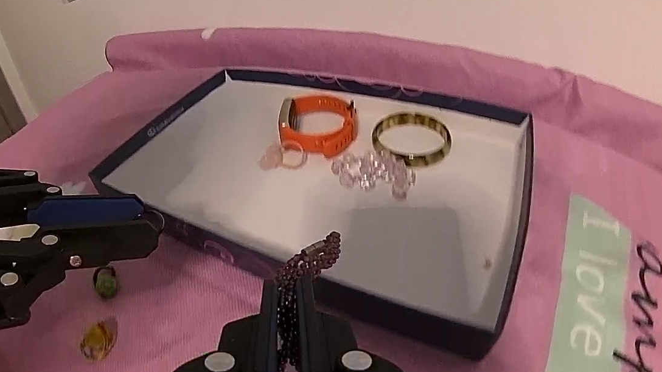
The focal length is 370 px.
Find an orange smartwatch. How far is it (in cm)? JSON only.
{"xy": [330, 143], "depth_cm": 26.7}
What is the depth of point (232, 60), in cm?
45.4
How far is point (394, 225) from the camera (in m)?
0.219
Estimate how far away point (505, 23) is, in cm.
26.6
